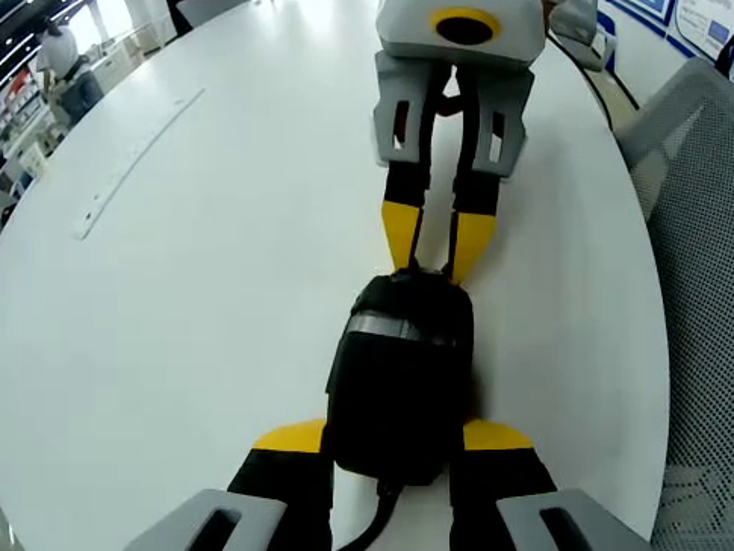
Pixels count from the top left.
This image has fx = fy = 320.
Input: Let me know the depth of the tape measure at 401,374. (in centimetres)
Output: About 9 cm
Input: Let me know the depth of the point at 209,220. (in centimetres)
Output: About 25 cm
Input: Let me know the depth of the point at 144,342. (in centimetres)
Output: About 20 cm
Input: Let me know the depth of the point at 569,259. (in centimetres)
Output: About 20 cm
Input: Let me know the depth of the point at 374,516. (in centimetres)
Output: About 13 cm
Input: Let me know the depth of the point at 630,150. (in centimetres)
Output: About 25 cm
